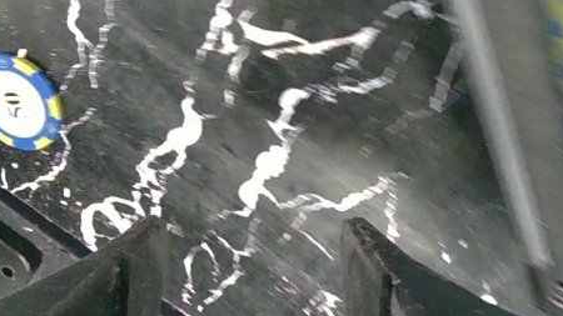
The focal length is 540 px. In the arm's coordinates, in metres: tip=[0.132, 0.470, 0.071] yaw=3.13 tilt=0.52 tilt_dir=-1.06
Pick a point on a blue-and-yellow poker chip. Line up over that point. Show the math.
Blue-and-yellow poker chip: pixel (14, 99)
Spot straight below the gripper: (294, 154)
Gap right in the picture ≈ -0.112 m
Gap up in the picture ≈ 0.013 m
Picture right, in the arm's axes = (cos(yaw), sin(yaw)) = (cos(3.13), sin(3.13)) = (-1.000, 0.012)
Picture up, in the arm's axes = (-sin(yaw), cos(yaw)) = (-0.012, -1.000)
Move = gap right × picture right + gap up × picture up = -0.112 × (-1.000, 0.012) + 0.013 × (-0.012, -1.000) = (0.112, -0.014) m
Goal = tip + move = (0.132, 0.470) + (0.112, -0.014) = (0.244, 0.456) m
Length of the move = √(0.112² + (-0.014)²) = 0.113 m
Lined up before moving (within 0.02 m)? 0.113 ≥ 0.02, so no
